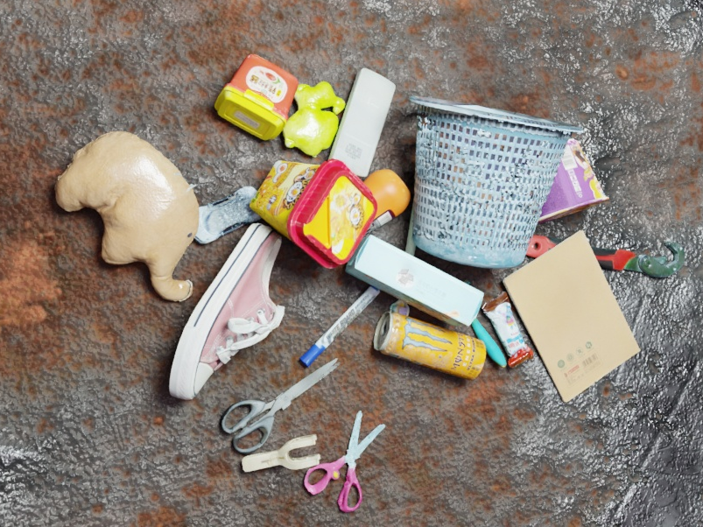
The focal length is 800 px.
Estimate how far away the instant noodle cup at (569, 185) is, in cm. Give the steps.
Edge pixels: (538, 221), (607, 196)
Physical size ≈ 10.4 cm
Size in pixels = √((607 - 538)² + (221 - 196)²) = 73 px
Distance = focal length × physical size / size in pixels = 800 × 10.4 / 73 = 114.0 cm
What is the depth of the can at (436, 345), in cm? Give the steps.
Edge pixels: (375, 329), (485, 362)
Physical size ≈ 15.5 cm
Size in pixels = √((485 - 375)² + (362 - 329)²) = 115 px
Distance = focal length × physical size / size in pixels = 800 × 15.5 / 115 = 107.8 cm
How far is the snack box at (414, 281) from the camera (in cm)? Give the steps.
Edge pixels: (355, 252), (477, 314)
Physical size ≈ 18.1 cm
Size in pixels = √((477 - 355)² + (314 - 252)²) = 137 px
Distance = focal length × physical size / size in pixels = 800 × 18.1 / 137 = 105.7 cm
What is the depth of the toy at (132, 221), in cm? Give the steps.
Edge pixels: (74, 153), (191, 295)
Physical size ≈ 22.7 cm
Size in pixels = √((191 - 74)² + (295 - 153)²) = 184 px
Distance = focal length × physical size / size in pixels = 800 × 22.7 / 184 = 98.7 cm
